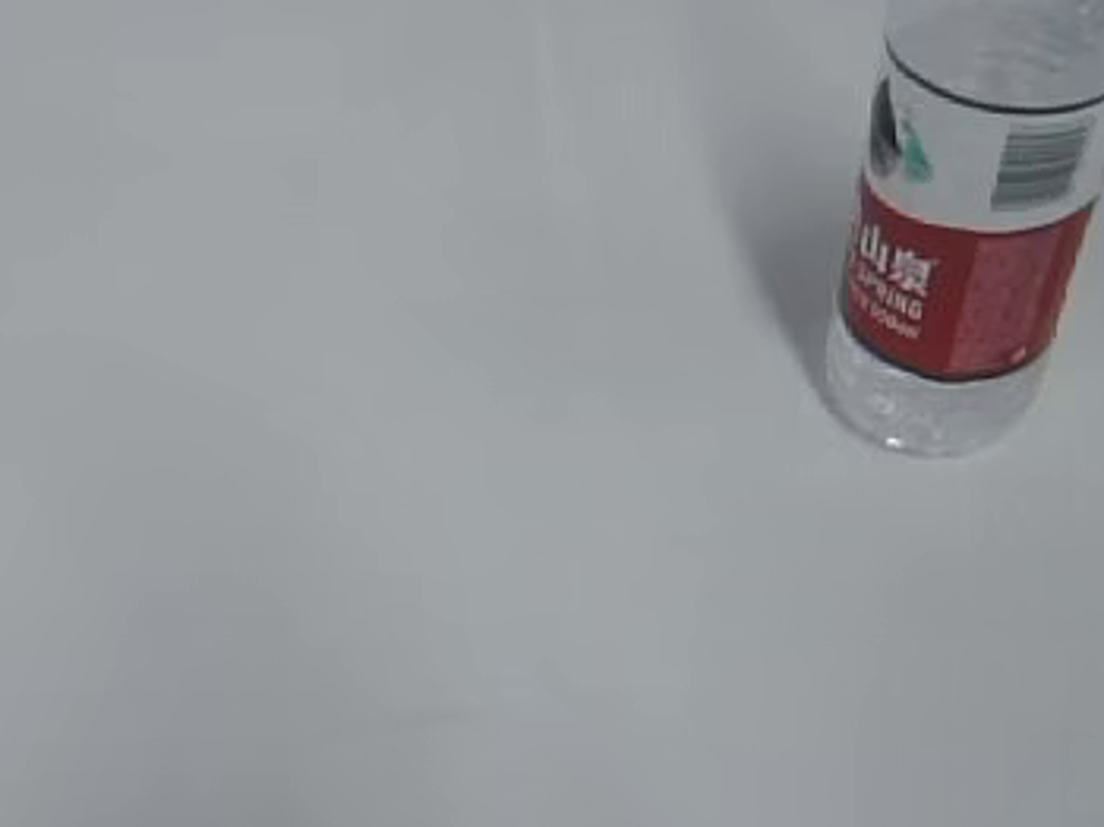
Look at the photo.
If the hand sits mid-frame, which side of it, left or right, has less room to spare because of the red-and-white label at <979, 197>?
Answer:
Right.
Of the left or right border of the picture, which does the red-and-white label at <979, 197> sit nearer to?
Answer:
Right.
